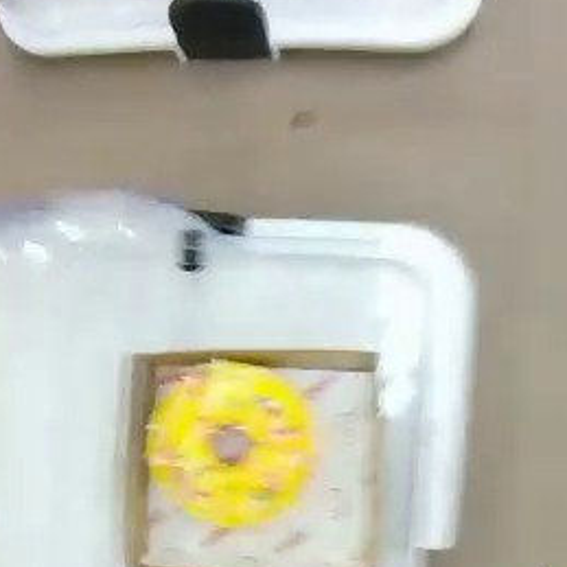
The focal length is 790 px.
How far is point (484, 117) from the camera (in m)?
0.453
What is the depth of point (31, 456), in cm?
47.2
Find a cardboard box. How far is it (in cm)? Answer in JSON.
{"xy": [149, 364], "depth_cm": 44.3}
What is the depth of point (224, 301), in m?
0.455
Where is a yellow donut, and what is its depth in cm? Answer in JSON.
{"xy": [233, 427], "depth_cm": 43.8}
